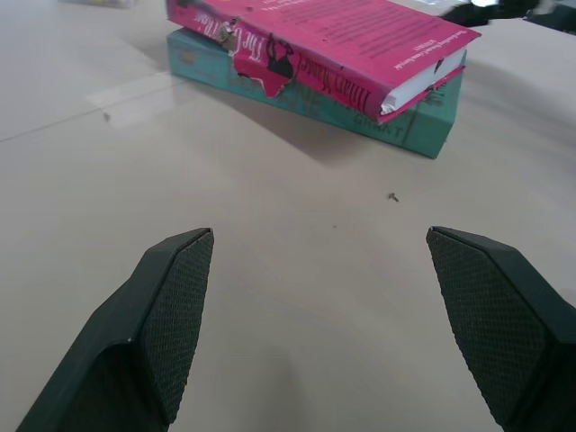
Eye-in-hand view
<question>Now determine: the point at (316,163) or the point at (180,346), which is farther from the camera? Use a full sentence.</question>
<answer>As for the point at (316,163) and the point at (180,346), the farther away is the point at (316,163).</answer>
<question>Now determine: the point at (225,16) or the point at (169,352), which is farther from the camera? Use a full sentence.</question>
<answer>As for the point at (225,16) and the point at (169,352), the farther away is the point at (225,16).</answer>
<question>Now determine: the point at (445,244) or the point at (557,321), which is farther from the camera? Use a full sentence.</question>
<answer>As for the point at (445,244) and the point at (557,321), the farther away is the point at (445,244).</answer>
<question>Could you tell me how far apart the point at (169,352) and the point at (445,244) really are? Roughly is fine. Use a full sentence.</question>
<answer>Between the point at (169,352) and the point at (445,244), the distance is 7 centimeters.</answer>
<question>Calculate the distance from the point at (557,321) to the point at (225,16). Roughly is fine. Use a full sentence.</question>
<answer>Taking depth into account, the point at (557,321) and the point at (225,16) are 27 centimeters apart.</answer>
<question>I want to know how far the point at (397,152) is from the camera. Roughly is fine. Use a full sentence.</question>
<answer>The range from the camera to the point at (397,152) is 26 centimeters.</answer>
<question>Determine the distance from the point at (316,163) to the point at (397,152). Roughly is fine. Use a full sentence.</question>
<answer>The point at (316,163) and the point at (397,152) are 7 centimeters apart.</answer>
